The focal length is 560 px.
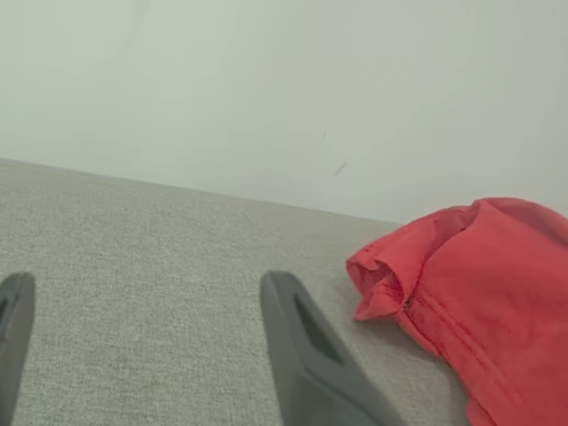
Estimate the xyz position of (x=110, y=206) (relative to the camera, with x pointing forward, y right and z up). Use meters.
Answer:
(0.399, -0.127, 0.006)

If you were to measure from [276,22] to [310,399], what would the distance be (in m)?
0.589

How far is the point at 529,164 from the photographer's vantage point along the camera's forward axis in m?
0.766

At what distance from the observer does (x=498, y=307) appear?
32.0 cm

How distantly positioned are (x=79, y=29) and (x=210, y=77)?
15.0 cm

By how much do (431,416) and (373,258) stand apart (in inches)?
3.71

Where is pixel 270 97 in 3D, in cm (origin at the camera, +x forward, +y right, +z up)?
(65.4, -1.6, 12.9)

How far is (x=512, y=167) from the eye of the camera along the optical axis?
763 millimetres

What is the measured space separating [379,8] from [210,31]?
18.0cm

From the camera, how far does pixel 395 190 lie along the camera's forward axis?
0.738m

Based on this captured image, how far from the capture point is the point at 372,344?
0.325m

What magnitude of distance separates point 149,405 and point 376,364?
13.3cm

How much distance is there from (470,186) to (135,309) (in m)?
0.565

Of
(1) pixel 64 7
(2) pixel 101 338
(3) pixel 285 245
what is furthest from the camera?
(1) pixel 64 7

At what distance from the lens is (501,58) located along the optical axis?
70.4 centimetres

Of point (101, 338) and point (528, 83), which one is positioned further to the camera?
point (528, 83)

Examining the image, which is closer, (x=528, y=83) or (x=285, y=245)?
(x=285, y=245)

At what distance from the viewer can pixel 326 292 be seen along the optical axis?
0.363 m

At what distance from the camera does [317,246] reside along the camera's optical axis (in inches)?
17.10

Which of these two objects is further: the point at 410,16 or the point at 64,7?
the point at 410,16

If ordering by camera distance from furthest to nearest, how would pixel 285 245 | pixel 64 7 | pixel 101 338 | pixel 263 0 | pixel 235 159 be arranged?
pixel 235 159, pixel 263 0, pixel 64 7, pixel 285 245, pixel 101 338

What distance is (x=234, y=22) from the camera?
612 mm

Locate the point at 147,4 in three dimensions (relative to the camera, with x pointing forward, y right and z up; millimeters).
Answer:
(581, -141, 218)
